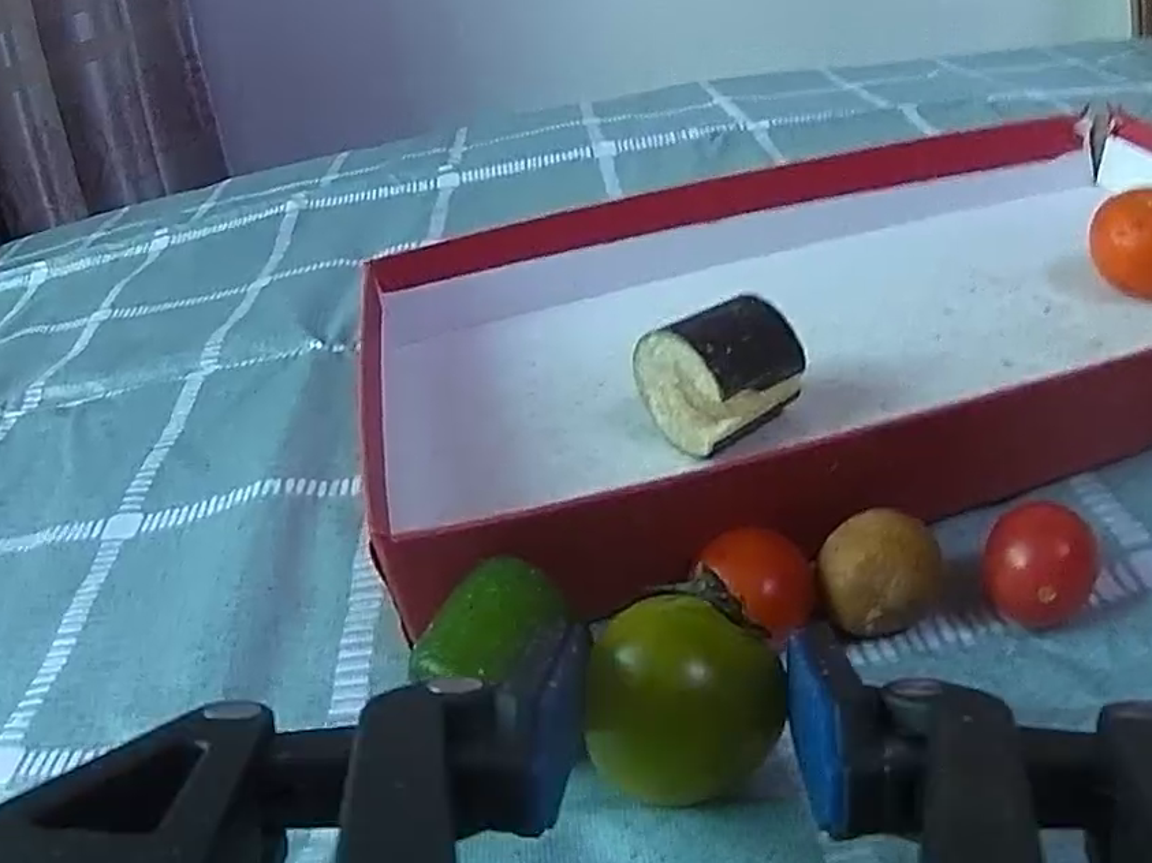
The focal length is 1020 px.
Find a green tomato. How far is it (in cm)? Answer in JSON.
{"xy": [683, 699], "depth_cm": 14.6}
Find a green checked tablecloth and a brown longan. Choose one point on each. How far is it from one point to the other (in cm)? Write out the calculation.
Green checked tablecloth: pixel (38, 515), depth ≈ 28.9 cm
Brown longan: pixel (882, 572), depth ≈ 20.0 cm
Gap across the image ≈ 25.6 cm
Depth gap = 28.9 − 20.0 = 8.9 cm
Straight-line distance = √(gap across the image² + depth gap²) = √(25.6² + 8.9²) = 27.1 cm
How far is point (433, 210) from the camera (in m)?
0.524
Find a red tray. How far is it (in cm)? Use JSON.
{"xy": [858, 474], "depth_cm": 22.0}
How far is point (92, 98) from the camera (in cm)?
109.8
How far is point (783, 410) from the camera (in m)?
0.290
